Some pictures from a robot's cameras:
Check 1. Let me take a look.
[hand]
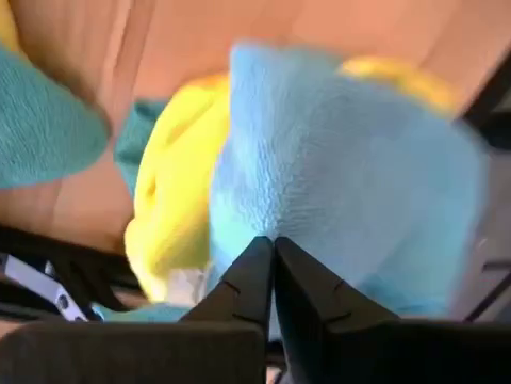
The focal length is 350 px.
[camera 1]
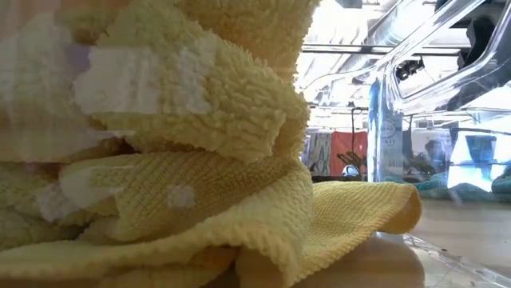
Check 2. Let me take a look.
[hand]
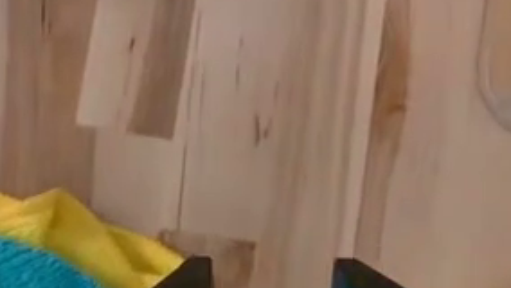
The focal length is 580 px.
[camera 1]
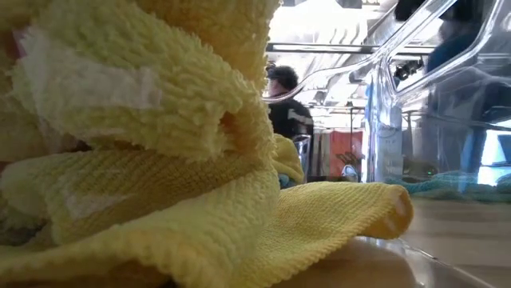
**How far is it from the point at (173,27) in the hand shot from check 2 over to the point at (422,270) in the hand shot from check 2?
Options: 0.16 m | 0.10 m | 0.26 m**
0.16 m

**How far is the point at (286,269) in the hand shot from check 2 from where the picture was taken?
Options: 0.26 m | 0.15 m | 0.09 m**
0.26 m

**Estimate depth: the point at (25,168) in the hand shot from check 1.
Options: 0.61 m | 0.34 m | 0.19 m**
0.19 m

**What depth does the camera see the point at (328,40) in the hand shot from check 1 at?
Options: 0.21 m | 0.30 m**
0.21 m

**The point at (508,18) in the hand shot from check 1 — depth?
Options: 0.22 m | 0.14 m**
0.22 m

